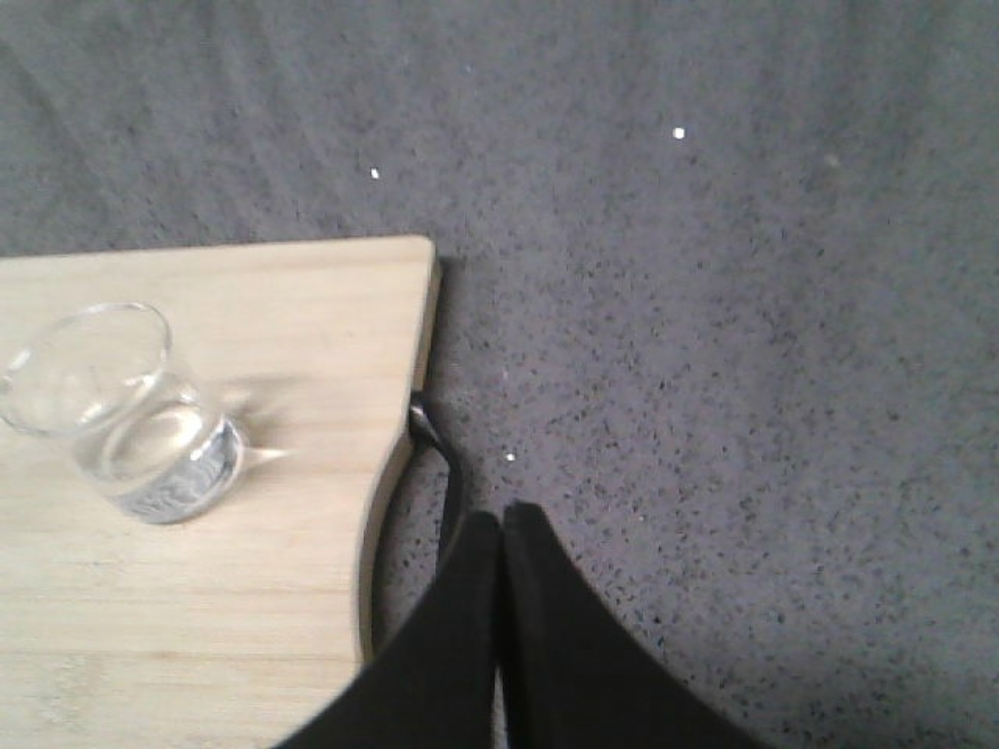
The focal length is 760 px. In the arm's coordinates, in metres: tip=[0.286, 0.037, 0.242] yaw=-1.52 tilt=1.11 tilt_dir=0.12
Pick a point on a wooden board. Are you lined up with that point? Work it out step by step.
Wooden board: pixel (203, 632)
Going straight down, the gripper lands: below the picture
Offset right in the picture ≈ -0.106 m
Offset up in the picture ≈ 0.041 m
Picture right, in the arm's axes = (cos(yaw), sin(yaw)) = (cos(-1.52), sin(-1.52)) = (0.051, -0.999)
Picture up, in the arm's axes = (-sin(yaw), cos(yaw)) = (0.999, 0.051)
Move = offset right × picture right + offset up × picture up = -0.106 × (0.051, -0.999) + 0.041 × (0.999, 0.051) = (0.036, 0.108) m
New position = tip + move = (0.286, 0.037) + (0.036, 0.108) = (0.322, 0.145) m
Distance to move = √(0.036² + 0.108²) = 0.114 m
Lined up (within 0.02 m)? 0.114 ≥ 0.02, so no
